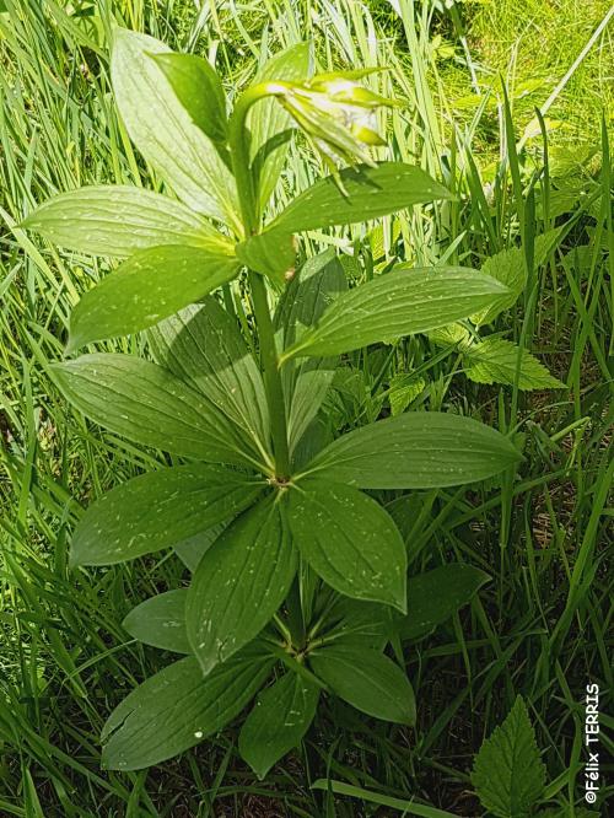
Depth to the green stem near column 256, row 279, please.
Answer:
83.5cm from the camera.
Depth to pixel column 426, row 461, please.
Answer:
86.9cm from the camera.
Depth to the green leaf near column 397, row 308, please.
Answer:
85.9cm from the camera.
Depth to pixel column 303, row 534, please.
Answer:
83.6cm from the camera.
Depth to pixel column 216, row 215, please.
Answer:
84.5cm from the camera.
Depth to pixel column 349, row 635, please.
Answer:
97.3cm from the camera.
